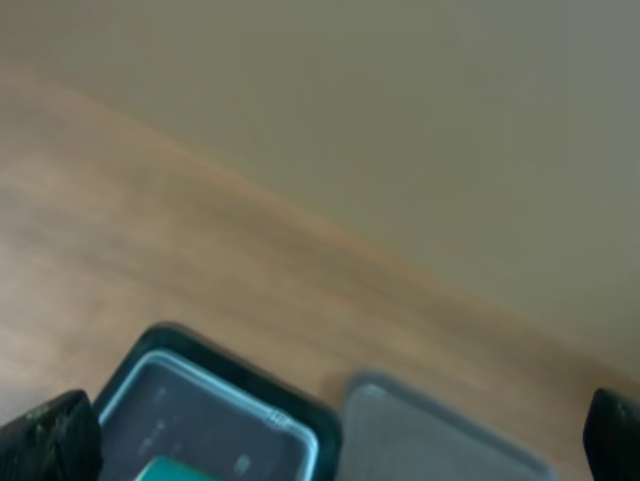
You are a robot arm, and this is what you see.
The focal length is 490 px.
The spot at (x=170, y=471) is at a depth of 33 cm.
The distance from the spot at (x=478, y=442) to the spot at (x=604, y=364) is 41 cm.
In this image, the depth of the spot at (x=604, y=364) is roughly 80 cm.
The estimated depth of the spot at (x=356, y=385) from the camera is 50 cm.
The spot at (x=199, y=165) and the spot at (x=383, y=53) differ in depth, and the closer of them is the spot at (x=383, y=53).
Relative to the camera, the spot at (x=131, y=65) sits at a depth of 58 cm.
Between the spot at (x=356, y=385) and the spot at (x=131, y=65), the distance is 45 cm.
